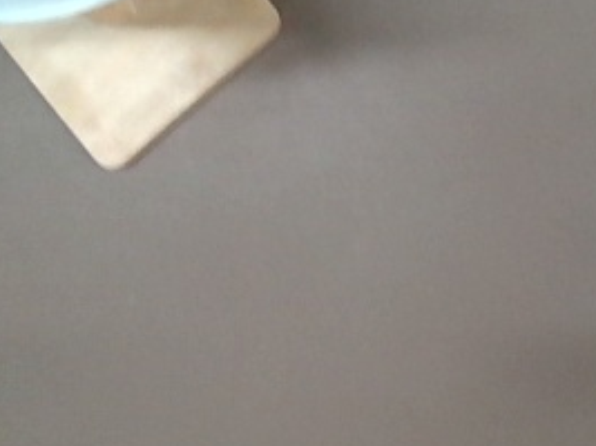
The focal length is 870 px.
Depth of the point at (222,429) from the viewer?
roughly 0.613 meters
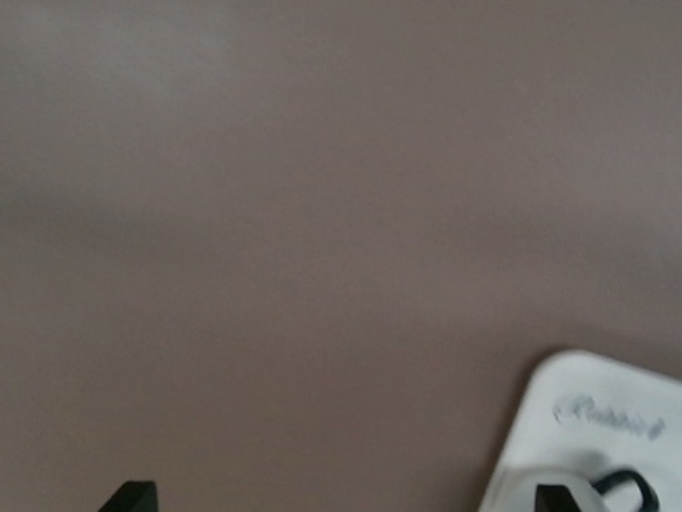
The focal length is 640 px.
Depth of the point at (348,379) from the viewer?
roughly 0.490 meters
